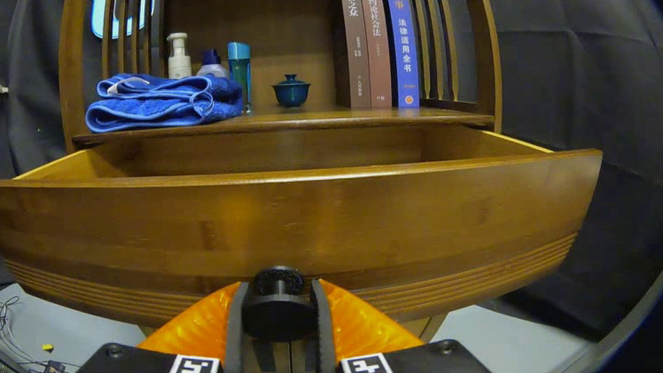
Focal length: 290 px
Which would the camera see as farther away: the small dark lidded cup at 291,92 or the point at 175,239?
small dark lidded cup at 291,92
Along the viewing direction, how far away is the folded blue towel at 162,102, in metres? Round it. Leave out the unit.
0.27
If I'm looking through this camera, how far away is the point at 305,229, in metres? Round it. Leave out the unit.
0.14
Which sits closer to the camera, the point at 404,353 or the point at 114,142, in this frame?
point at 404,353
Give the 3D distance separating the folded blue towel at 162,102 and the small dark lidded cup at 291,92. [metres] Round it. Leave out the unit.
0.27
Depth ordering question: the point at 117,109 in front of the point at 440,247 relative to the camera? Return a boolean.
False
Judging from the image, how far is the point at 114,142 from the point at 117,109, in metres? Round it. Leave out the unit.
0.08
